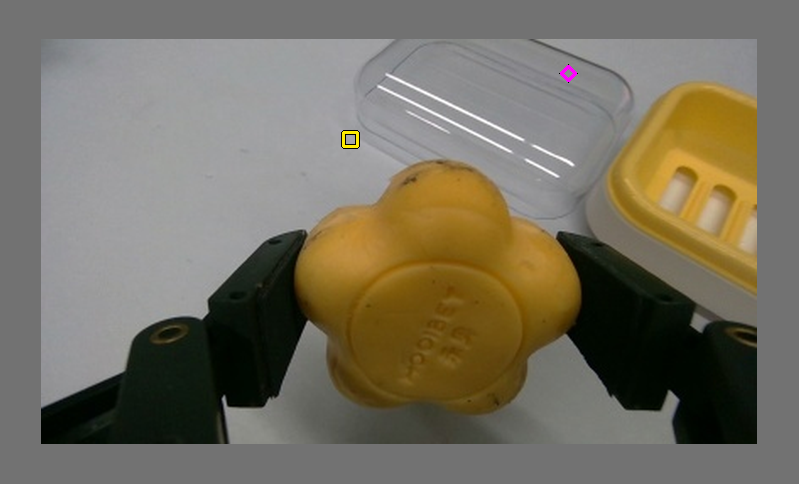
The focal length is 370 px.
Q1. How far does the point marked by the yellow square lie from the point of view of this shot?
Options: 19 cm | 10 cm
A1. 19 cm

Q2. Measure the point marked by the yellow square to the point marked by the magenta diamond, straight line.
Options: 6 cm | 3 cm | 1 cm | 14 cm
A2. 14 cm

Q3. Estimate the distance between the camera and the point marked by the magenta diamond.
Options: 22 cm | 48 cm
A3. 22 cm

